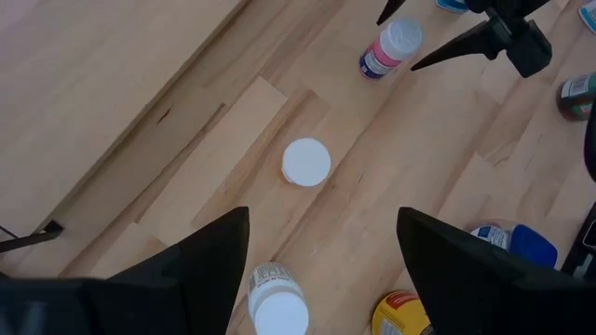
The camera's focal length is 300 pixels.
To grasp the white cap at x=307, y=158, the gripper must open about 1.8 inches.
